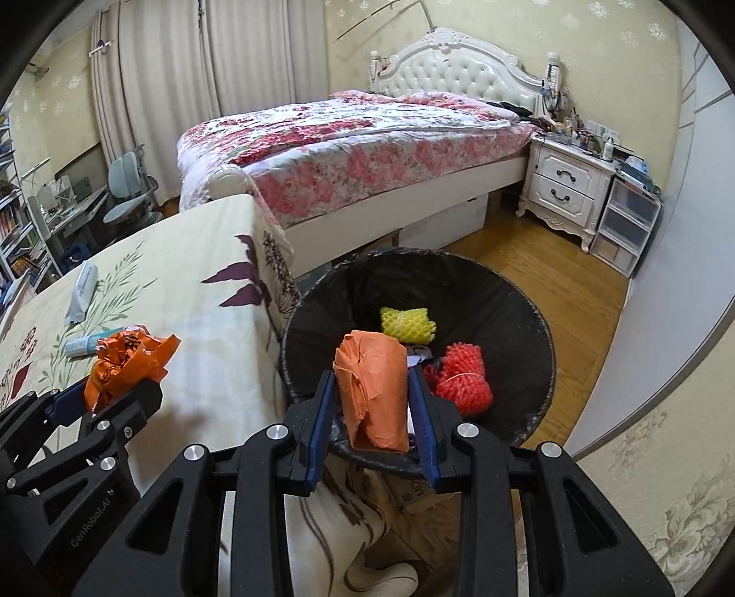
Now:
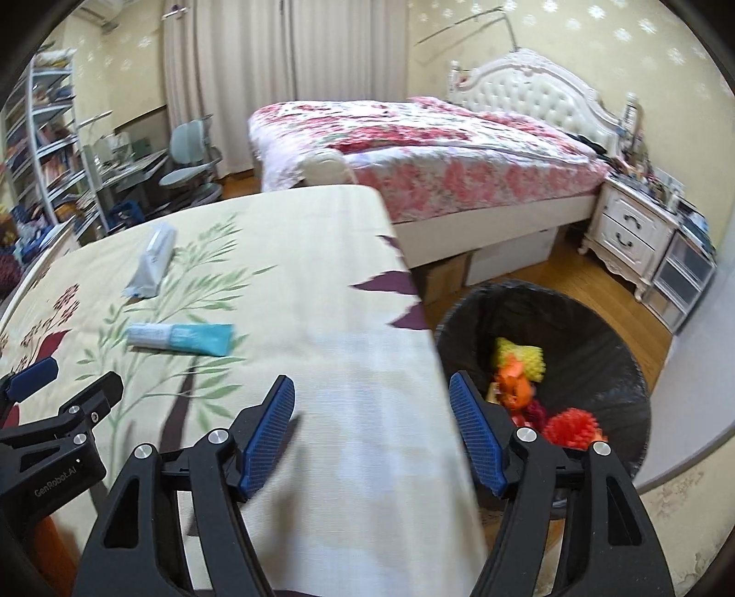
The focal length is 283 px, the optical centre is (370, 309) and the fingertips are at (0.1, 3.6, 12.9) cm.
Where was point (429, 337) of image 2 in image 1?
[250, 310]
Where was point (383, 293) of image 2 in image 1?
[223, 282]
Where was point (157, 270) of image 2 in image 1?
[84, 300]
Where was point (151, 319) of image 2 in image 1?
[81, 336]
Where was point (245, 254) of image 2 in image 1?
[141, 274]
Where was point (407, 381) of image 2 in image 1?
[222, 346]
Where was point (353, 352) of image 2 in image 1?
[191, 331]
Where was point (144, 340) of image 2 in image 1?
[75, 351]
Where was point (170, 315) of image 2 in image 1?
[91, 330]
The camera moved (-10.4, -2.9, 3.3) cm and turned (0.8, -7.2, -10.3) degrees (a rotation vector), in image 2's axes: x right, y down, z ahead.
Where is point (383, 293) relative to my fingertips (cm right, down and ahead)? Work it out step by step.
Same point in image 1: (223, 282)
Lens distortion: too large to triangulate
Estimated depth: about 20.4 cm
Right of the camera = (x - centre x) * depth / focal length = (383 - 370) * 20.4 / 283 = 0.9 cm
Down from the camera = (y - centre y) * depth / focal length = (293 - 309) * 20.4 / 283 = -1.2 cm
Offset = (right, down, depth) - fingertips = (0.9, -1.2, 20.4) - (0.1, 3.6, 12.9) = (0.8, -4.8, 7.5) cm
Between the fingers? no
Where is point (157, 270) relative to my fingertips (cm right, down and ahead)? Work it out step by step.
Same point in image 1: (84, 300)
Lens distortion: too large to triangulate
Estimated depth: about 20.9 cm
Right of the camera: about -20.2 cm
Down from the camera: about -3.6 cm
Offset = (right, down, depth) - fingertips = (-20.2, -3.6, 20.9) - (0.1, 3.6, 12.9) = (-20.3, -7.2, 8.0) cm
Between the fingers? no
